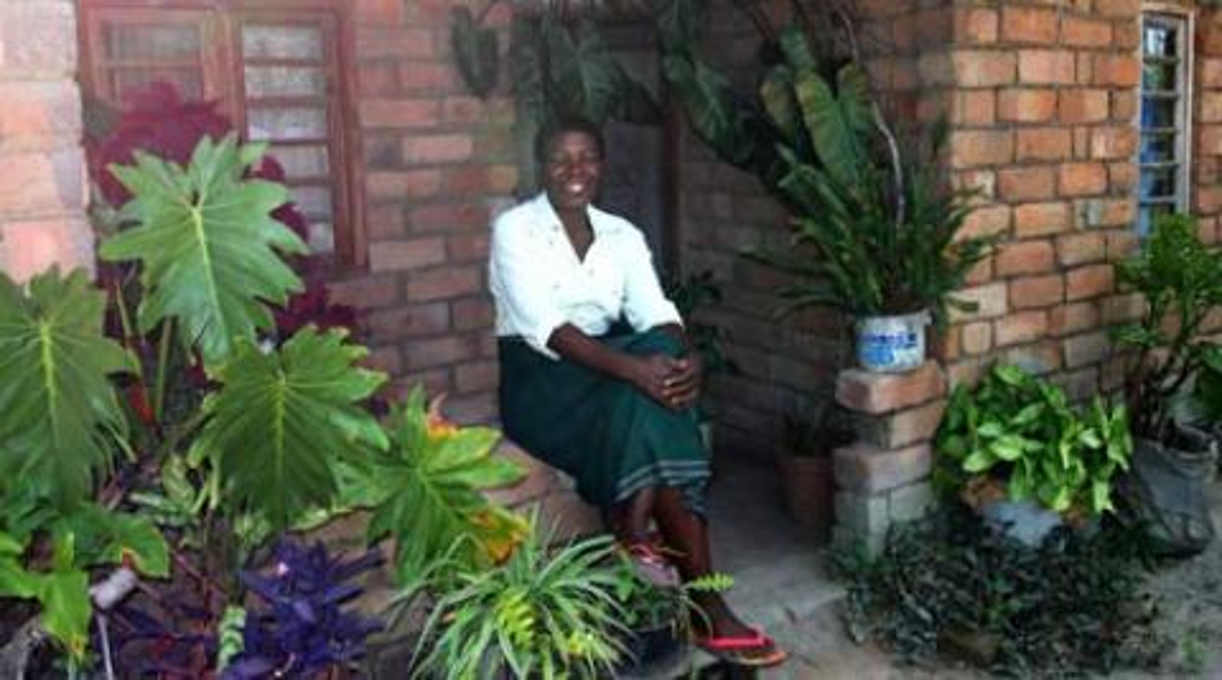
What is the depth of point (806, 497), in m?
3.938
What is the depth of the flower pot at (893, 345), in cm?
358.2
